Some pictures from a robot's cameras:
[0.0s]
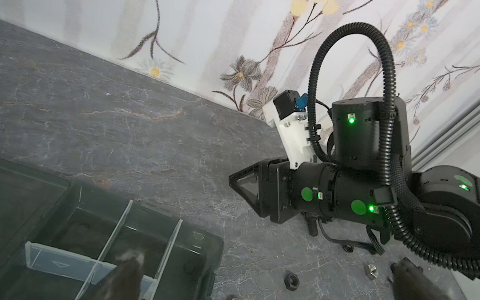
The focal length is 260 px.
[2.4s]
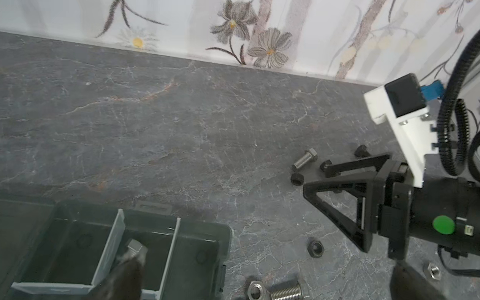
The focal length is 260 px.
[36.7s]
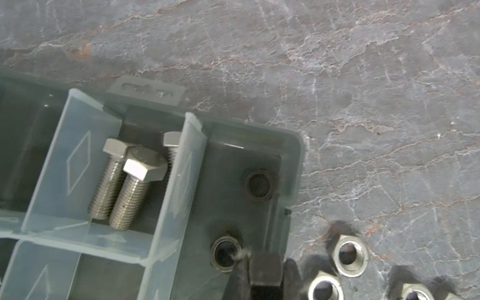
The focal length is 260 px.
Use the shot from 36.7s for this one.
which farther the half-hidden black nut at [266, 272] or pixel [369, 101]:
pixel [369, 101]
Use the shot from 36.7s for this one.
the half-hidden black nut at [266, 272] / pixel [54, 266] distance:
14.0 cm
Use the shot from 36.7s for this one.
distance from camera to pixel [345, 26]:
20.2 cm
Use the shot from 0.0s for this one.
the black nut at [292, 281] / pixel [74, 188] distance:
33.6 cm
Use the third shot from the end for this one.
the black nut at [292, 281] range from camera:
42.7 cm
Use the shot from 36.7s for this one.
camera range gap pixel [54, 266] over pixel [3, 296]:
2.9 cm
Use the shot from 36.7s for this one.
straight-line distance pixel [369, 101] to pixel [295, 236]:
11.2 cm
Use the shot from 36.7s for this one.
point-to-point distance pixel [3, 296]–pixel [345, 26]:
26.4 cm
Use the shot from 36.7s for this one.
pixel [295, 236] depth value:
18.3 cm
